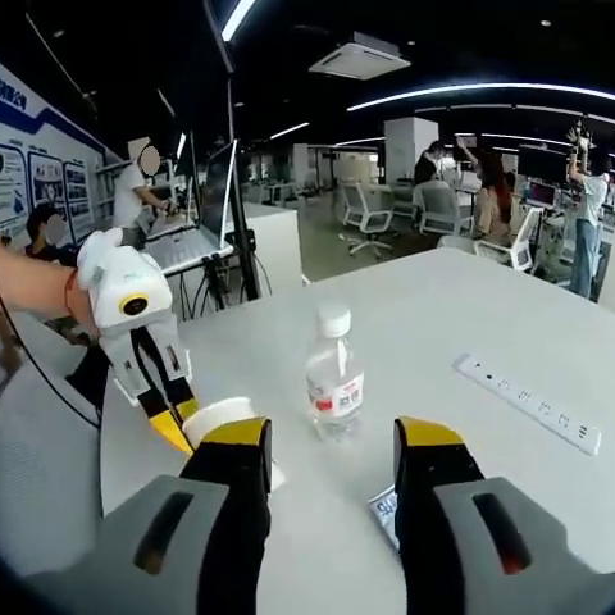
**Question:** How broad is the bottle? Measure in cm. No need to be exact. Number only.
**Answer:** 6

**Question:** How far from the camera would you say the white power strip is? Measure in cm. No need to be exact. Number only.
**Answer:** 30

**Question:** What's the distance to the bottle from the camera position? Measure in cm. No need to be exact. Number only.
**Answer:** 25

